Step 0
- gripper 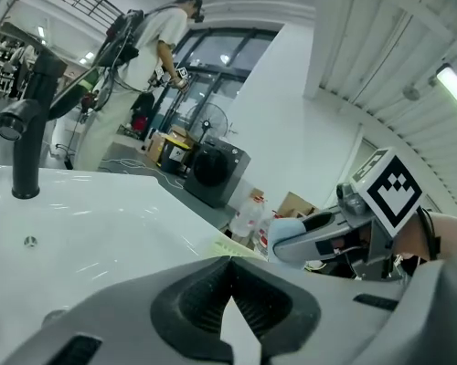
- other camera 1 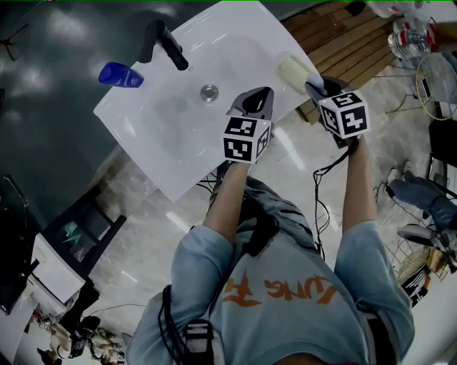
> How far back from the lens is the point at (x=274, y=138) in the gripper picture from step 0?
around 2.30 m
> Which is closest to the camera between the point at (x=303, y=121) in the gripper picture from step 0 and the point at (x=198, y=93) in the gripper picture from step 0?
the point at (x=303, y=121) in the gripper picture from step 0
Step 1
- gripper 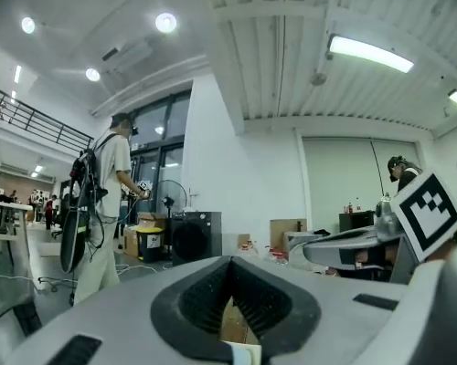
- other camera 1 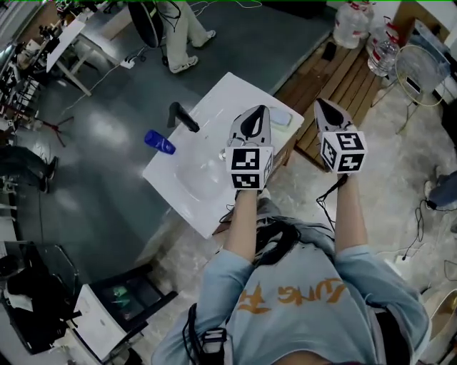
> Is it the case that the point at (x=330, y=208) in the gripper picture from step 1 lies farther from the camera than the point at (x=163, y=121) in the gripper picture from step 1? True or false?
false
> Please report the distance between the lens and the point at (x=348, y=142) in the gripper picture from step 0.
around 1.86 m
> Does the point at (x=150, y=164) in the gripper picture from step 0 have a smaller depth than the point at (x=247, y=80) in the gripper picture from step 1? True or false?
false
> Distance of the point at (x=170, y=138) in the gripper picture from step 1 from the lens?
around 3.41 m
